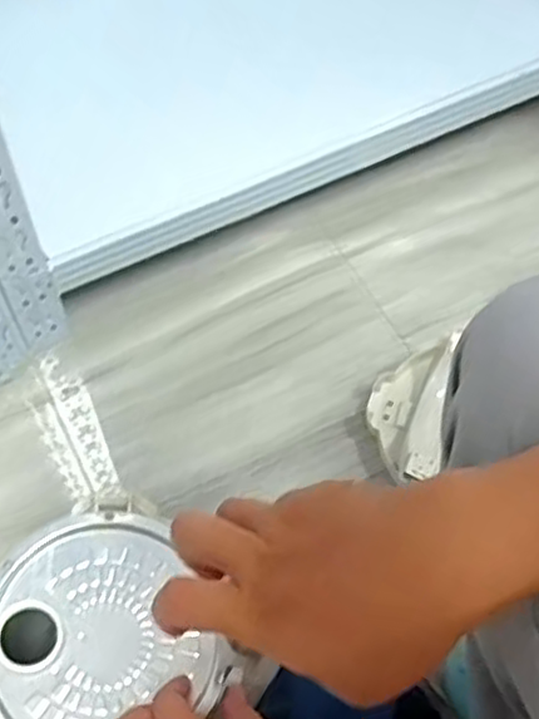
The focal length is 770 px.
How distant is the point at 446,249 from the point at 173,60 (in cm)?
74.7

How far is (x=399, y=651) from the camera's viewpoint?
0.943ft

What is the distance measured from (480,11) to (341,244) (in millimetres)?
515

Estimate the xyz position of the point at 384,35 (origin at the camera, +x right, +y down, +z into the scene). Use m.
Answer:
(0.193, -0.546, 1.380)

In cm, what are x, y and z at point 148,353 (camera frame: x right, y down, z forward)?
(-14.4, -0.7, 90.7)

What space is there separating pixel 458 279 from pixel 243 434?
1.126ft

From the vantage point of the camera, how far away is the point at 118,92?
148.3 centimetres

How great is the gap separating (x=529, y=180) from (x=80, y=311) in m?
0.612

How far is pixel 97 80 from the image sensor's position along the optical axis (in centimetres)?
146.3

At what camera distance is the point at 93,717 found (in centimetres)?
52.0

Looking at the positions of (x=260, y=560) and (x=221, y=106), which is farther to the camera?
(x=221, y=106)

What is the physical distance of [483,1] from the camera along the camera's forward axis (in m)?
1.239

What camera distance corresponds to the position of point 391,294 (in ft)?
3.149

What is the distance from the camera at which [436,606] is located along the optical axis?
0.282 metres

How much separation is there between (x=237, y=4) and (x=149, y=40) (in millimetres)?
169

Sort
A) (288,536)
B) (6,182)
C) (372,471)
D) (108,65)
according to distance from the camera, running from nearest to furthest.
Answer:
(288,536)
(6,182)
(372,471)
(108,65)

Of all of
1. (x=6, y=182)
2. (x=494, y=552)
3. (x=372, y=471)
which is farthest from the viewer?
(x=372, y=471)

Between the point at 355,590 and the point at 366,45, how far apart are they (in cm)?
128.3

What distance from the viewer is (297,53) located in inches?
56.62

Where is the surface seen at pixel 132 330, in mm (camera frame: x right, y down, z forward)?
(-163, -33, 909)

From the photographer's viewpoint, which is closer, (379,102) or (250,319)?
(250,319)

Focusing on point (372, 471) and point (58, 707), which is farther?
point (372, 471)

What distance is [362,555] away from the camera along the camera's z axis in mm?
297
